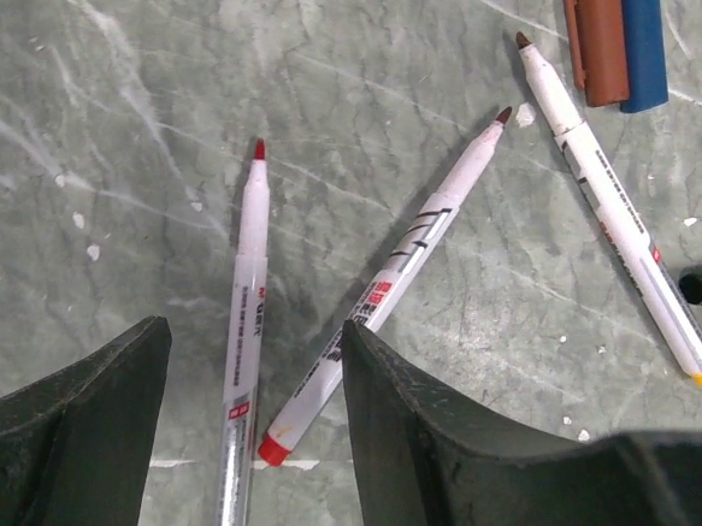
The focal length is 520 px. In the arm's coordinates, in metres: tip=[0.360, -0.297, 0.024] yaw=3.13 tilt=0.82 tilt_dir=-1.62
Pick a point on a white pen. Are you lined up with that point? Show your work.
White pen: pixel (627, 235)
Spot straight below the gripper: (255, 326)
Error right in the image ≈ 0.119 m
Error up in the image ≈ 0.029 m
Image right, in the arm's axes = (cos(yaw), sin(yaw)) = (cos(3.13), sin(3.13)) = (-1.000, 0.012)
Image up, in the arm's axes = (-sin(yaw), cos(yaw)) = (-0.012, -1.000)
Move = error right × image right + error up × image up = 0.119 × (-1.000, 0.012) + 0.029 × (-0.012, -1.000) = (-0.119, -0.028) m
Target = tip + move = (0.360, -0.297) + (-0.119, -0.028) = (0.241, -0.325) m
Distance to move = √((-0.119)² + (-0.028)²) = 0.122 m
Lined up (within 0.02 m)? 0.122 ≥ 0.02, so no
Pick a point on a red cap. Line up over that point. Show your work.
Red cap: pixel (272, 451)
Spot straight below the gripper: (255, 326)
Error right in the image ≈ 0.005 m
Error up in the image ≈ -0.039 m
Image right, in the arm's axes = (cos(yaw), sin(yaw)) = (cos(3.13), sin(3.13)) = (-1.000, 0.012)
Image up, in the arm's axes = (-sin(yaw), cos(yaw)) = (-0.012, -1.000)
Move = error right × image right + error up × image up = 0.005 × (-1.000, 0.012) + (-0.039) × (-0.012, -1.000) = (-0.005, 0.039) m
Target = tip + move = (0.360, -0.297) + (-0.005, 0.039) = (0.355, -0.258) m
Distance to move = √((-0.005)² + 0.039²) = 0.039 m
Lined up before the move (within 0.02 m)? 0.039 ≥ 0.02, so no
